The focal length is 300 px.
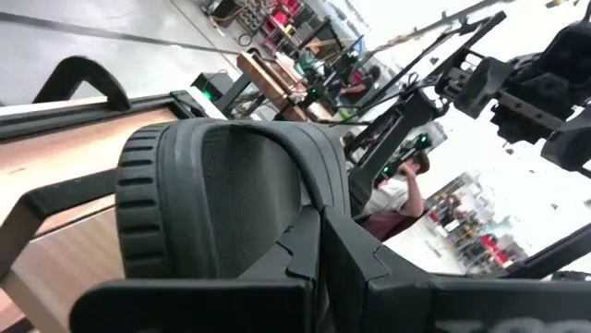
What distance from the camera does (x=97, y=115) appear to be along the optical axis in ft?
1.327

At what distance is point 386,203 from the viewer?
7.680ft

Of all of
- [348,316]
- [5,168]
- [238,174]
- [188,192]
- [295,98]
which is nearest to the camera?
[348,316]

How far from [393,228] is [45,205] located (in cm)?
232.2

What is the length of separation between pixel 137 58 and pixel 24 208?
10.094 feet

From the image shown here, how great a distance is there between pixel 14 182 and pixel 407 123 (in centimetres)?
58.9

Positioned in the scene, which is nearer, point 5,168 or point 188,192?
point 188,192

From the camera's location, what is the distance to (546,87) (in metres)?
0.302

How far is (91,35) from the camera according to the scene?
2.405 m

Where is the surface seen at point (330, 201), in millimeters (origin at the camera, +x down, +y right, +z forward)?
(13, 13, 117)

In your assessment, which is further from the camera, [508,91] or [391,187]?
[391,187]

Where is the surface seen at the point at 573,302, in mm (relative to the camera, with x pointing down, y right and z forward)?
(15, 32, 34)

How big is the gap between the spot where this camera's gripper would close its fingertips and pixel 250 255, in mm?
42

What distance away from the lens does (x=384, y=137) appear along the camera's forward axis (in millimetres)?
606

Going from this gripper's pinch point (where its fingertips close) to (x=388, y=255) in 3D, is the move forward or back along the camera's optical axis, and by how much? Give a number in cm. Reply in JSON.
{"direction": "back", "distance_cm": 4.1}

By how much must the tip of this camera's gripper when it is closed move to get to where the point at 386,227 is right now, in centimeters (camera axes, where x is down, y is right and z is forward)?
(42.1, 66.5, 216.0)

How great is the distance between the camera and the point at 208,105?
0.715 meters

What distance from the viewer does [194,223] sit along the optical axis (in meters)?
0.097

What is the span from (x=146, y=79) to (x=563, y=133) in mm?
2883

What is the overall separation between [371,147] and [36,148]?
537mm

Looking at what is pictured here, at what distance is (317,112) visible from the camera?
72.13 inches

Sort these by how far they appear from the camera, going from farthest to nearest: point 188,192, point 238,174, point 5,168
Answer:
point 5,168 → point 238,174 → point 188,192

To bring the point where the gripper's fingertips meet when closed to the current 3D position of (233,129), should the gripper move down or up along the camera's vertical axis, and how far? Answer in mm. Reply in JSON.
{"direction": "up", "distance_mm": 35}

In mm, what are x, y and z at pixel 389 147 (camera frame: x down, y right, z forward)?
(-44, 185, 605)

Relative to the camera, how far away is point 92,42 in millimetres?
2343
